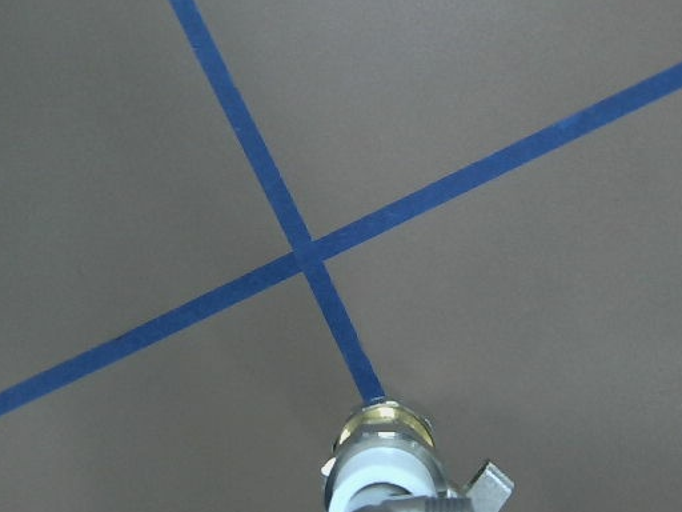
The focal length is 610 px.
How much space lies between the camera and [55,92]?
0.288 meters

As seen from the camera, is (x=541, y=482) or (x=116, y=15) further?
(x=116, y=15)

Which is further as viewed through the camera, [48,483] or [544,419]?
[48,483]

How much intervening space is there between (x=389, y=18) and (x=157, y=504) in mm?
243

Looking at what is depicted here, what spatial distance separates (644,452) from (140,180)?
25.3cm

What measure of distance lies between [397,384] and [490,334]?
4.7cm

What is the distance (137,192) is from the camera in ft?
0.931

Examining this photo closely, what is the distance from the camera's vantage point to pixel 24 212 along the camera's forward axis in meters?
0.289

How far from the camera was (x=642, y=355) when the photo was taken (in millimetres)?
261

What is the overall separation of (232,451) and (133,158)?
0.463 feet

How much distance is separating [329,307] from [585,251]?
0.373 feet

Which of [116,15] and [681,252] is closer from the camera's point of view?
[681,252]

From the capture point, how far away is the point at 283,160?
277mm

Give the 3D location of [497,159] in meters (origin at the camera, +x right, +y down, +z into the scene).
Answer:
(0.068, -0.042, 0.267)

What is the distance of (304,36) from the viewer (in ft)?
0.907

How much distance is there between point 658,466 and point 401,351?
120 millimetres

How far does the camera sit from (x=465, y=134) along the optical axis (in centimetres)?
26.9

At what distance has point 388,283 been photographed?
0.893 ft

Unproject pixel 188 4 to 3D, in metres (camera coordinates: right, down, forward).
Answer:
(-0.069, -0.114, 0.282)

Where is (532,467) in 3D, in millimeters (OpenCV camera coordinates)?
(83, 92, 265)

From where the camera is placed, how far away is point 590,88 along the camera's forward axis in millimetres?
264
